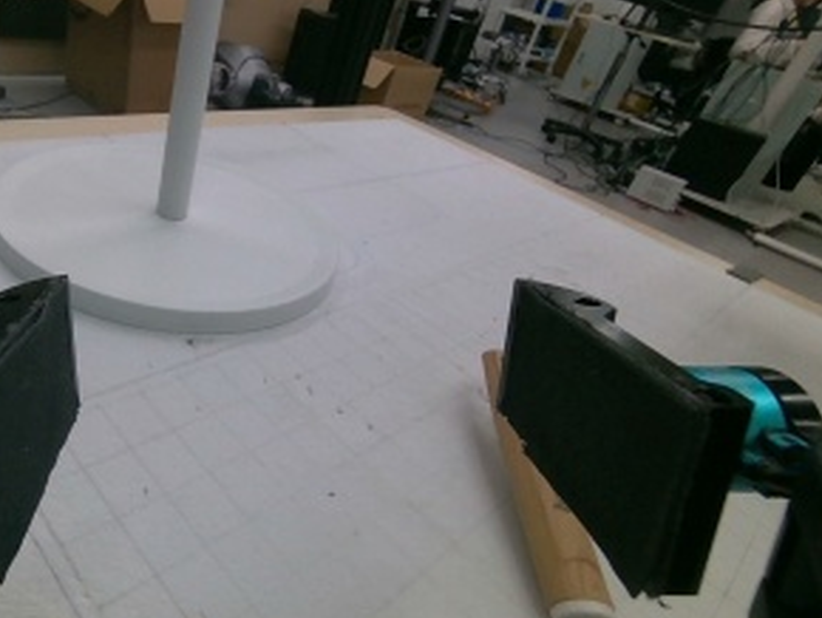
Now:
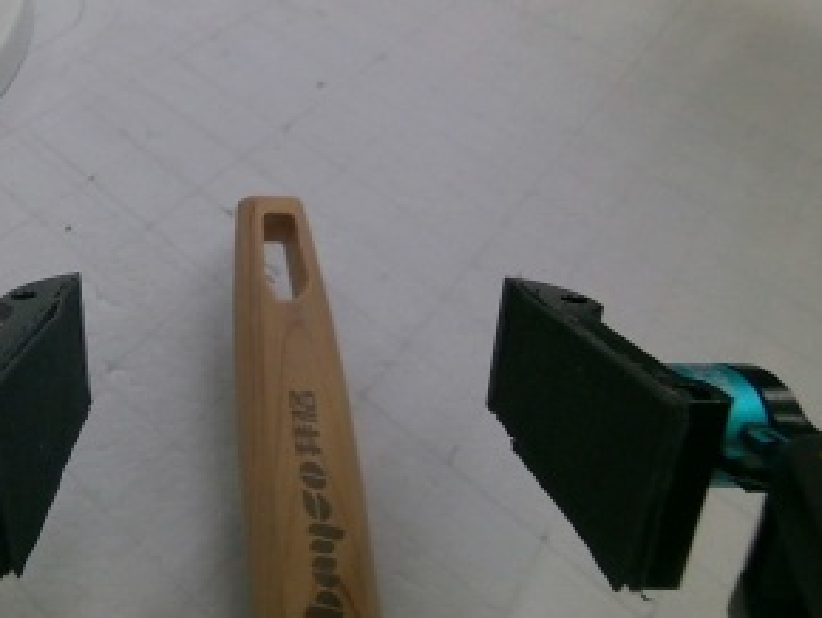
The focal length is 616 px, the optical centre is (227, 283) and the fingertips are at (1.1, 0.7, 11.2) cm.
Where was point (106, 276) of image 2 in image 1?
[404, 381]
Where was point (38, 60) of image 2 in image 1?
[342, 279]
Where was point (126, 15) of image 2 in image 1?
[381, 266]
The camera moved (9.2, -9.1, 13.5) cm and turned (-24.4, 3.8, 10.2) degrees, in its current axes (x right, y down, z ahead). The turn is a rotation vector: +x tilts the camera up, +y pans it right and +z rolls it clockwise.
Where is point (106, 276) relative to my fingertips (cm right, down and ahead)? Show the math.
Same point in image 1: (404, 381)
Lens distortion: small
With the camera's turn undone = (404, 381) rotated by (24.4, -3.8, -10.2) degrees = (356, 85)
Shift in x = 356 − 106 = 250 px
Pixels from centre = 356 − 227 = 129 px
Depth = (focal length × move right − pixels from centre × move ahead) / shift = (616 × 9.2 − 129 × 13.5) / 250 = (5667.2 − 1741.5) / 250 = 3925.7 / 250 = 15.7 cm
Right of the camera = (x − centre x) × depth / focal length = (106 − 227) × 15.7 / 616 = -3.1 cm
Down from the camera = (y − centre y) × depth / focal length = (276 − 283) × 15.7 / 616 = -0.2 cm
Offset = (right, down, depth) − fingertips = (-3.1, -0.2, 15.7) − (1.1, 0.7, 11.2) = (-4.2, -0.9, 4.5) cm
Between the fingers? no
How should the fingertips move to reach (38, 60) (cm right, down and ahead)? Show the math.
Same point in image 1: (342, 279)
Lens distortion: small
With the camera's turn undone = (342, 279) rotated by (24.4, -3.8, -10.2) degrees = (282, -18)
Shift in x = 282 − 38 = 244 px
Pixels from centre = 282 − 227 = 55 px
Depth = (focal length × move right − pixels from centre × move ahead) / shift = (616 × 9.2 − 55 × 13.5) / 244 = (5667.2 − 742.5) / 244 = 4924.7 / 244 = 20.2 cm
Right of the camera = (x − centre x) × depth / focal length = (38 − 227) × 20.2 / 616 = -6.2 cm
Down from the camera = (y − centre y) × depth / focal length = (60 − 283) × 20.2 / 616 = -7.3 cm
Offset = (right, down, depth) − fingertips = (-6.2, -7.3, 20.2) − (1.1, 0.7, 11.2) = (-7.3, -8.0, 9.0) cm
Between the fingers? no
